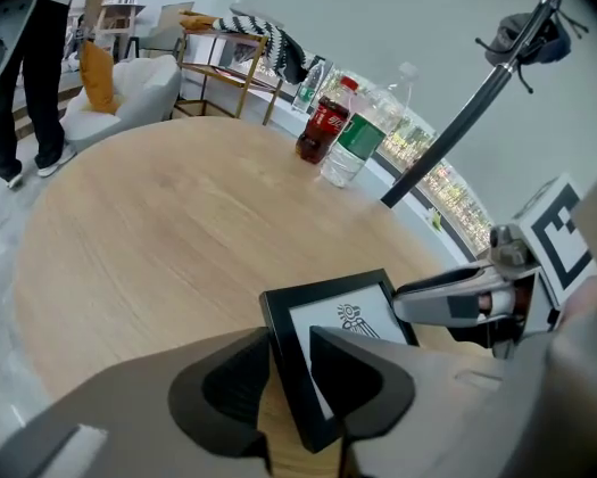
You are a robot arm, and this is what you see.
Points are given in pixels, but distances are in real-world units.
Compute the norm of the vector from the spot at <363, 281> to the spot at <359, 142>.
About 21.1 centimetres.
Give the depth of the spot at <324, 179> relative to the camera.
About 30.4 centimetres.
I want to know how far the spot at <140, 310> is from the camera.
About 8.1 centimetres.
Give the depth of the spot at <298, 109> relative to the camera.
About 91.1 centimetres.
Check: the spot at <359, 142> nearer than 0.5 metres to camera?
Yes.
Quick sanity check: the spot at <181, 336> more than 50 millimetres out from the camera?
Yes.
